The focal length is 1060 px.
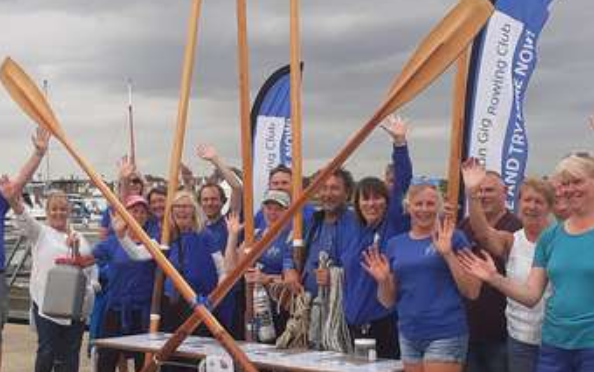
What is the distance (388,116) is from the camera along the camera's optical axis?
16.4 feet

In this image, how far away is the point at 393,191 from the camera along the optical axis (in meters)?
5.39

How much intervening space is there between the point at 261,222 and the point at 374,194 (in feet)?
6.43

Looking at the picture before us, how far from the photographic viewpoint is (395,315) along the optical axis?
5.41 meters

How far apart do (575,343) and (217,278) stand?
2767mm

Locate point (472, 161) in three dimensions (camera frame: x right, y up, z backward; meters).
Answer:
(0.82, 0.11, -4.89)

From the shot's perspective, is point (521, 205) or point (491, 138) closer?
point (521, 205)

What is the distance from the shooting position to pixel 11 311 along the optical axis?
13949 mm

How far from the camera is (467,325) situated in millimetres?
4812

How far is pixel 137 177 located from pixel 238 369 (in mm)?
1846

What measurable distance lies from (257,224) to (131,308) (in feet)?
3.35

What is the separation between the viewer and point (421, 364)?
477 cm

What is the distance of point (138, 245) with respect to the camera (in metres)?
6.59

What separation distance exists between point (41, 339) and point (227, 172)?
174 centimetres

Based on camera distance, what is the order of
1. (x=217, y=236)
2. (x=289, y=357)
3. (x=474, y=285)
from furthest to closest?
1. (x=217, y=236)
2. (x=289, y=357)
3. (x=474, y=285)

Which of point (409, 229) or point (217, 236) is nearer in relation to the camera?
point (409, 229)

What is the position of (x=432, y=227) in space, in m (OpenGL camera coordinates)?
(0.61, -0.19, -4.73)

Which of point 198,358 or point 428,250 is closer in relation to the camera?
point 428,250

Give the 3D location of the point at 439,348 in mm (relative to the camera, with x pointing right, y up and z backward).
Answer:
(629, -716, -4667)

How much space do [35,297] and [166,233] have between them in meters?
1.66

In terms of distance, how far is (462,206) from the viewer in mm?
6224

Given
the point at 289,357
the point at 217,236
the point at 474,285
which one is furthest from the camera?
the point at 217,236

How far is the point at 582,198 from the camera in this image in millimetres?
4141
